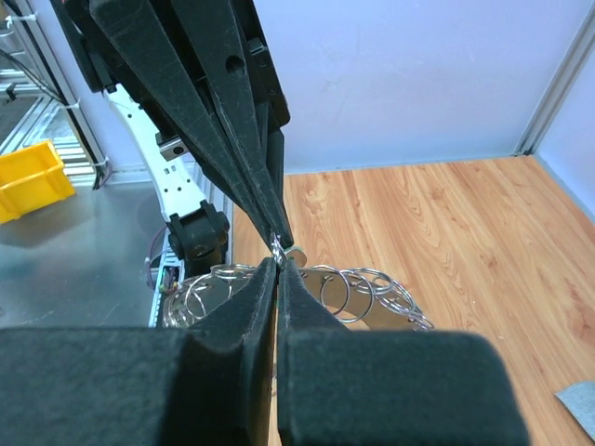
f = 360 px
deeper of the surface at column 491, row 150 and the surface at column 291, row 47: The surface at column 491, row 150
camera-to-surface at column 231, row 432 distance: 6 cm
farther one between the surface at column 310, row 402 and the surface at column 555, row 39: The surface at column 555, row 39
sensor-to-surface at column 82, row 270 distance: 64 cm
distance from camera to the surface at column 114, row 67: 15 cm
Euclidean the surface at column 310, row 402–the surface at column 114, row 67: 17 cm
